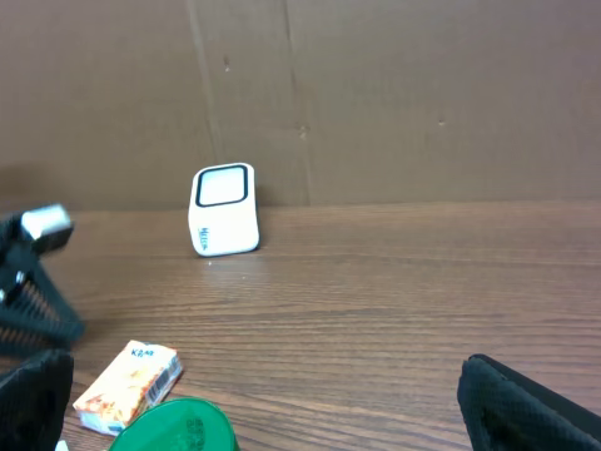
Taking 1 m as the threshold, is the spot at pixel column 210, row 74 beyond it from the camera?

No.

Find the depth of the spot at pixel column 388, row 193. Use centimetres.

Close to 61.9 cm.

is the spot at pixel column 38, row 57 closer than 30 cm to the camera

No.

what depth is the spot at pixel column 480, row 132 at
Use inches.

The camera is 21.7 in from the spot at pixel column 480, row 132.

